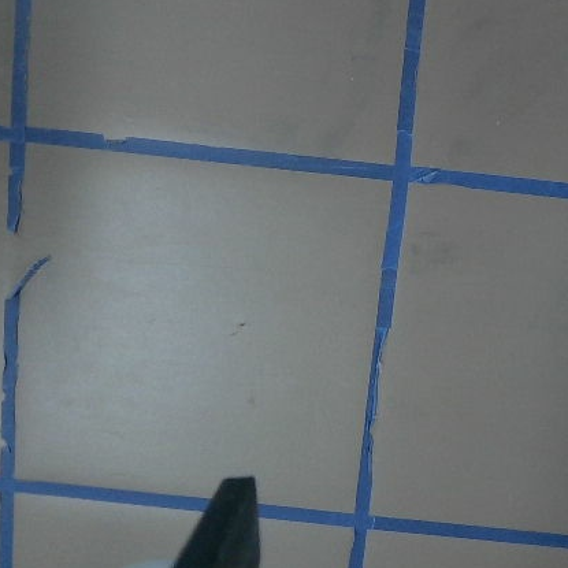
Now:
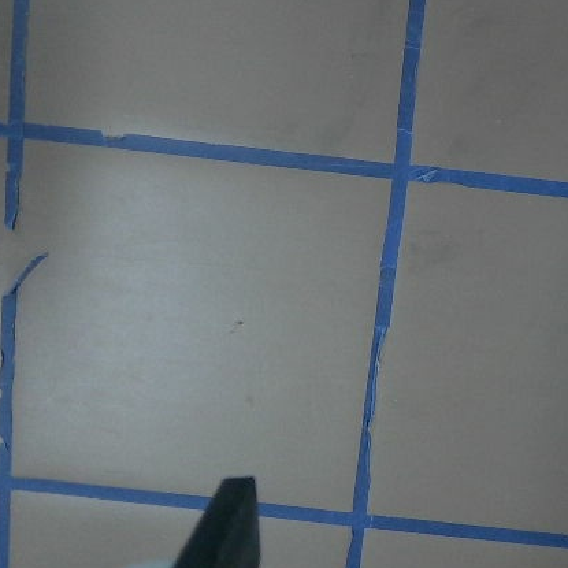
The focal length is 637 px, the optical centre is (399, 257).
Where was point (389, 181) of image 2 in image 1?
[389, 182]
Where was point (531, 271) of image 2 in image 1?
[532, 272]
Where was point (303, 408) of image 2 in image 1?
[305, 410]
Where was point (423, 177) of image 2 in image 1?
[424, 178]
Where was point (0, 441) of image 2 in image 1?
[3, 444]
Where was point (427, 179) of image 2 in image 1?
[428, 181]
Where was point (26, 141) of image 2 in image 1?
[28, 145]
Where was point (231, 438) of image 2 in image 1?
[234, 440]
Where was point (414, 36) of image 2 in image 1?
[413, 38]
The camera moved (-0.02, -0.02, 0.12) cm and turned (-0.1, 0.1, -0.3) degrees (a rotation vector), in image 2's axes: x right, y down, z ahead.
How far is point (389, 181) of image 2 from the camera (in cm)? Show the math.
Match in image 1: (389, 182)
Lens distortion: small
Without the rotation = (389, 182) rotated by (0.1, -0.1, 0.3) degrees = (388, 181)
Shift in x = 388 − 389 = -1 px, too small to triangulate
Depth by eye ≈ 40.9 cm
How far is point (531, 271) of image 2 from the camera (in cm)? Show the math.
Match in image 1: (532, 272)
Lens distortion: small
Without the rotation = (532, 272) rotated by (0.1, -0.1, 0.3) degrees = (531, 272)
Shift in y = 272 − 271 = 1 px, too small to triangulate
Depth by eye ≈ 41.7 cm
